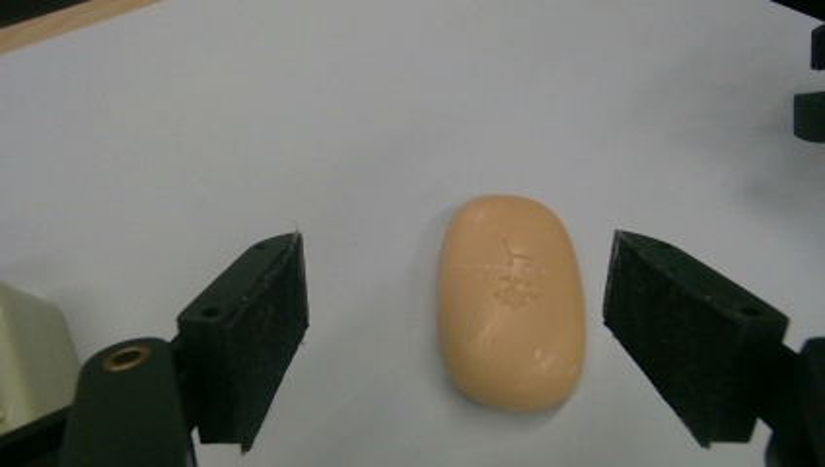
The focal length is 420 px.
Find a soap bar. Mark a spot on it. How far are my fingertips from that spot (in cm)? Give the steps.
Where the fingertips would meet: pixel (448, 261), depth ≈ 11.4 cm
Soap bar: pixel (510, 300), depth ≈ 15.6 cm
Ahead = object depth − fingertip depth = 15.6 − 11.4 = 4.2 cm
Right of the fingertips ≈ 2.6 cm
Down from the fingertips ≈ 1.7 cm
Total distance = √(ahead² + right² + down²) = √(4.2² + 2.6² + 1.7²) = 5.2 cm
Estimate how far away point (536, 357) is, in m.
0.146
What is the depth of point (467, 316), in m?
0.154
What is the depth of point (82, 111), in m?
0.242
